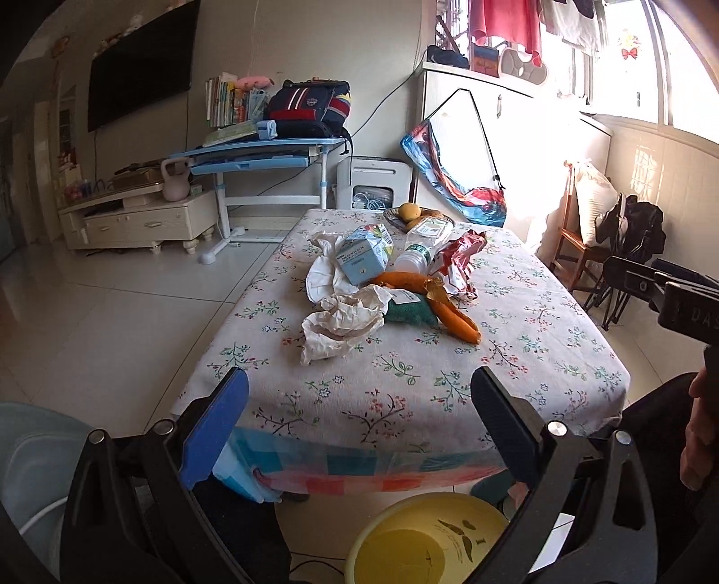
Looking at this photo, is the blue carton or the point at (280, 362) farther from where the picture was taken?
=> blue carton
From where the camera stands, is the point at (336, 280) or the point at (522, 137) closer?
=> point at (336, 280)
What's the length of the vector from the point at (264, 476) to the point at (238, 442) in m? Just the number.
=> 0.089
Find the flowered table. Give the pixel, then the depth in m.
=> (516, 359), 0.252 m
